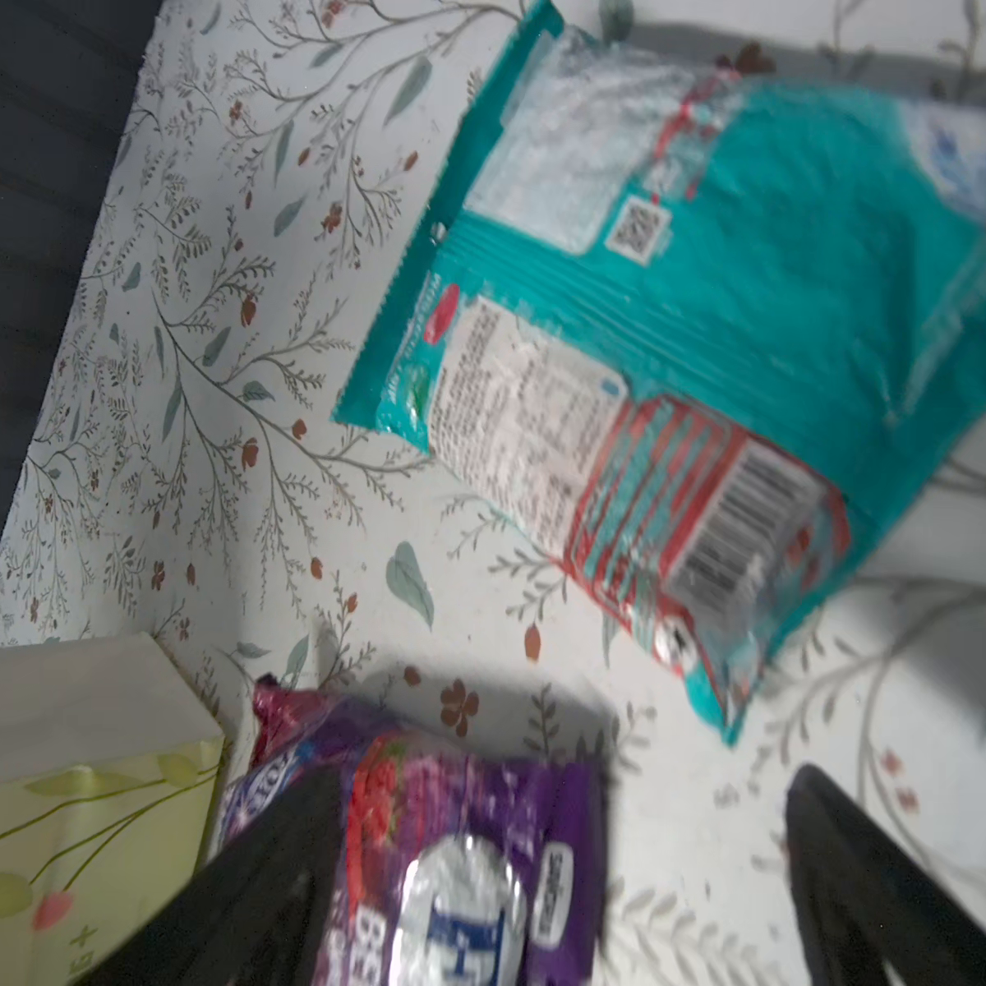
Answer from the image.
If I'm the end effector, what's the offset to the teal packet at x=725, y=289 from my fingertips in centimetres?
3.7 centimetres to the right, then 6.8 centimetres up, then 6.1 centimetres forward.
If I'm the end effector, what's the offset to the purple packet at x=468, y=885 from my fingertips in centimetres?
2.2 centimetres to the left, then 5.9 centimetres down, then 1.9 centimetres forward.
